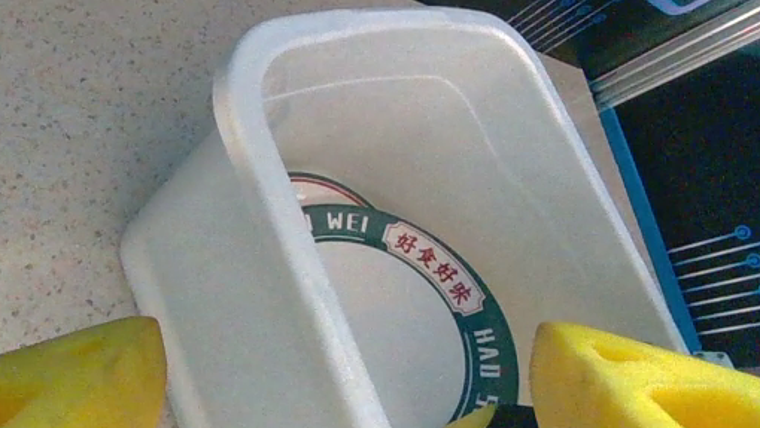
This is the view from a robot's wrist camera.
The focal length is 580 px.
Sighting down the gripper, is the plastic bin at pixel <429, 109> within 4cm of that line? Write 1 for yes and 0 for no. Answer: 0
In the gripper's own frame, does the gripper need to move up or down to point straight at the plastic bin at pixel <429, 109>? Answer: The gripper should go down.
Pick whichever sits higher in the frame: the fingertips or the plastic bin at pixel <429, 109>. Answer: The plastic bin at pixel <429, 109> is higher in the frame.
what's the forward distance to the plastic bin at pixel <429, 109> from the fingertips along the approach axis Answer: 0.280m along the approach axis.
